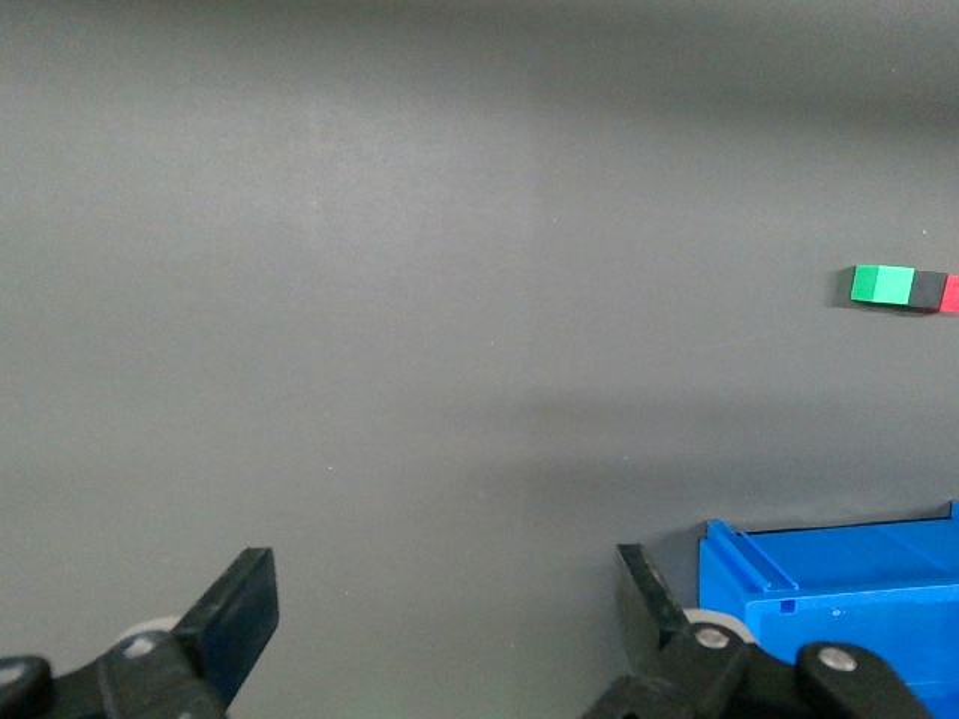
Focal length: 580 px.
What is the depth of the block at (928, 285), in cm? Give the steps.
Real size ≈ 3.6 cm
Edges: (924, 309), (931, 272)
Apparent size = √((931 - 924)² + (309 - 272)²) = 38 px
Depth = focal length × real size / apparent size = 580 × 3.6 / 38 = 54.9 cm
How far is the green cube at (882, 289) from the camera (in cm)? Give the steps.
Real size ≈ 3.7 cm
Edges: (881, 303), (884, 265)
Apparent size = √((884 - 881)² + (303 - 265)²) = 38 px
Depth = focal length × real size / apparent size = 580 × 3.7 / 38 = 56.5 cm
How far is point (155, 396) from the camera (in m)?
0.583
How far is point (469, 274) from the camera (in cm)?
57.3
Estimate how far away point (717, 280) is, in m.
0.580
